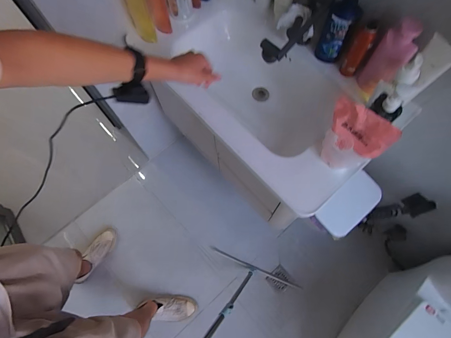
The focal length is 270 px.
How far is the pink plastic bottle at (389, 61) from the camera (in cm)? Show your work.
Edges: (417, 20), (367, 94)
Actual size ≈ 23.1 cm
Size in the image = √((417 - 367)² + (94 - 20)²) = 89 px
Distance from the camera = focal length × actual size / size in the image = 270 × 23.1 / 89 = 70.1 cm
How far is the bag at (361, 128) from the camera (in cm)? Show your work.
Edges: (336, 100), (398, 139)
Actual size ≈ 16.5 cm
Size in the image = √((398 - 336)² + (139 - 100)²) = 73 px
Distance from the camera = focal length × actual size / size in the image = 270 × 16.5 / 73 = 61.0 cm
